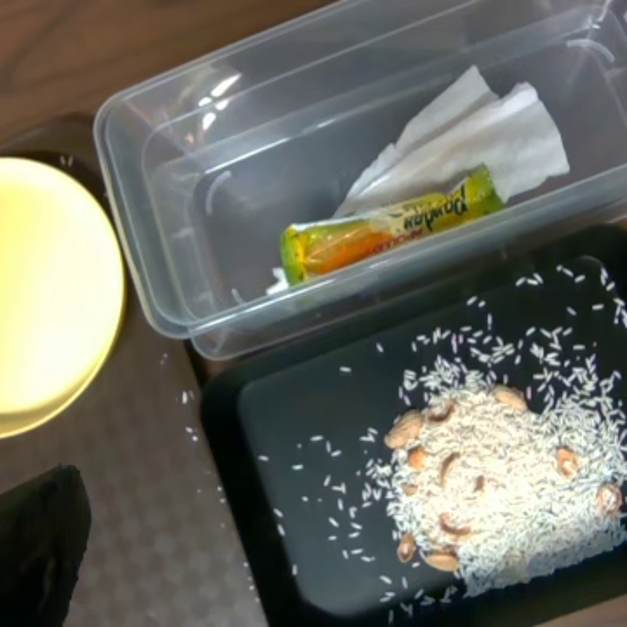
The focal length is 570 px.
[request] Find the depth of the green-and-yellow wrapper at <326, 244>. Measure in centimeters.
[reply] 32.9
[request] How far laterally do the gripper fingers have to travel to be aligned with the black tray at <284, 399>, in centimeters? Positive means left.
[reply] 4.8
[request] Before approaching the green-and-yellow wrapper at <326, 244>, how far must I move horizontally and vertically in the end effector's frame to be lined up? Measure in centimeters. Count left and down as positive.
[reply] (2.1, 3.0)
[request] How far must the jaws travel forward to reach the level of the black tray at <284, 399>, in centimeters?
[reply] 22.9
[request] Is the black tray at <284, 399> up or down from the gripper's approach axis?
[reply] down
